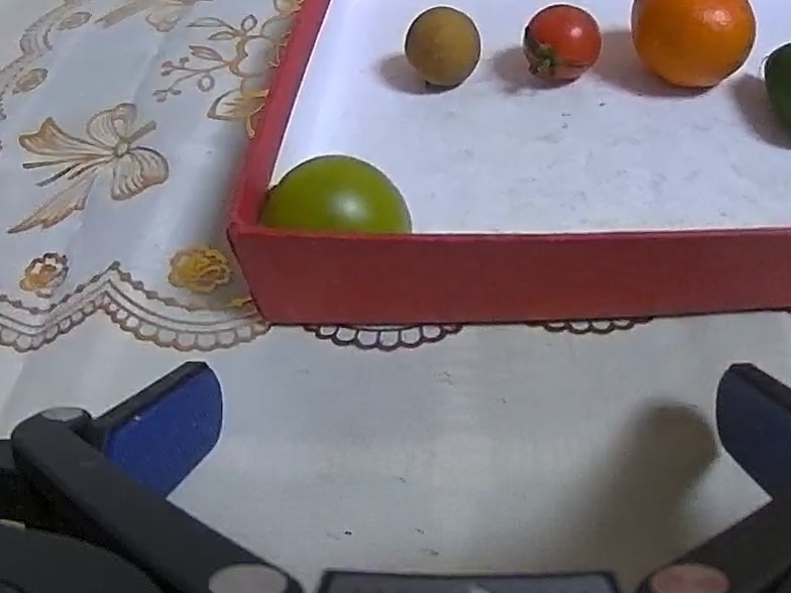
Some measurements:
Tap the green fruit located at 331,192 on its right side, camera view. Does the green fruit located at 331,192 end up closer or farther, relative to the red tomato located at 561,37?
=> Farther
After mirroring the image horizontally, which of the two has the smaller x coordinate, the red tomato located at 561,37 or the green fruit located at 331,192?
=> The red tomato
